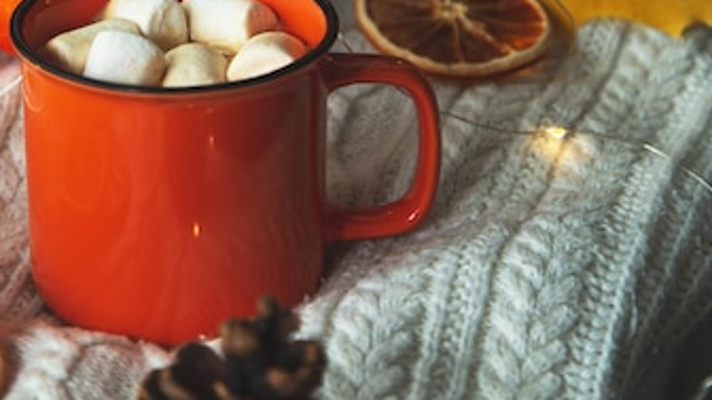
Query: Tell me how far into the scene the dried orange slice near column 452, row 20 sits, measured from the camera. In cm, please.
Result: About 81.7 centimeters.
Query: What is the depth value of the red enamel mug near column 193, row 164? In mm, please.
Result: About 663 millimeters.
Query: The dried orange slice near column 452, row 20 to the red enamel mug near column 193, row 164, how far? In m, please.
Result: About 0.174 meters.
